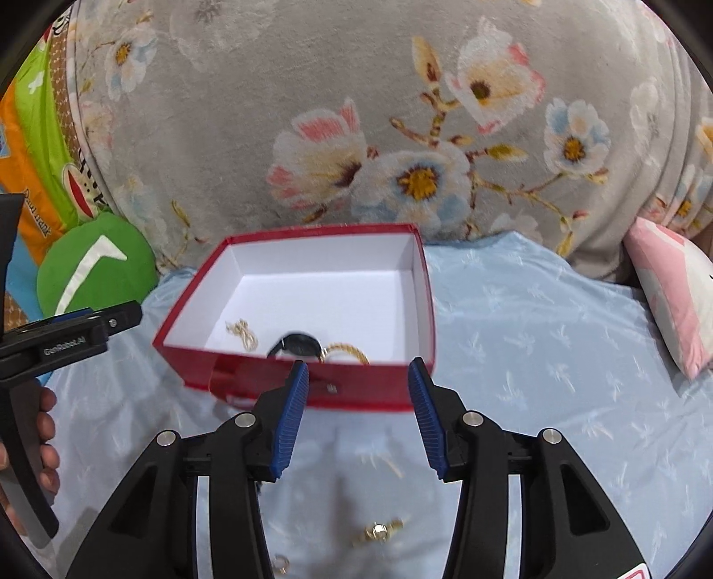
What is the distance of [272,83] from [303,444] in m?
0.48

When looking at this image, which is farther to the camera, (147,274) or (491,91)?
(147,274)

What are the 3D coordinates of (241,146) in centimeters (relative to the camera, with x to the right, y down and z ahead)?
(-19.7, -25.7, 38.6)

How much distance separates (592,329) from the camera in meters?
0.34

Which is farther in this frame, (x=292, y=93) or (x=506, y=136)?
(x=506, y=136)

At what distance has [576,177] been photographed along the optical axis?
0.36 metres

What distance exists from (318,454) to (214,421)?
138mm

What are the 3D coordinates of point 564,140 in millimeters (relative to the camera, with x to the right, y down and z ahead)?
(361, -279, 322)

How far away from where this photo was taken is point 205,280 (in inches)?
15.24

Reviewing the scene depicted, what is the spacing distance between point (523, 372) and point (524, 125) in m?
0.39

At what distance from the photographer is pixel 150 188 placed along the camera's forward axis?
1.402 ft

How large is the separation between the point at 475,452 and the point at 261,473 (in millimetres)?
59

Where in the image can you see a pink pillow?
(672, 290)

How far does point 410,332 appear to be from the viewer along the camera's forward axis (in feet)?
1.20

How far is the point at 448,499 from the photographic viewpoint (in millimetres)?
195

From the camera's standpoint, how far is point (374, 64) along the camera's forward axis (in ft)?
0.95

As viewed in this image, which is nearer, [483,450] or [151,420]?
[483,450]

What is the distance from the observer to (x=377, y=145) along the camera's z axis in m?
0.39
